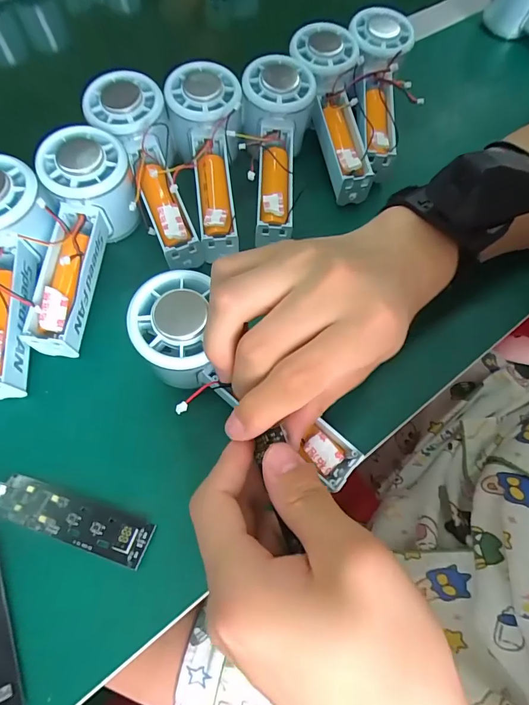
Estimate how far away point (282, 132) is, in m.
0.273
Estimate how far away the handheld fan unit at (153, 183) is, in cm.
29.4
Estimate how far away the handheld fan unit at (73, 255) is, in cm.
26.8
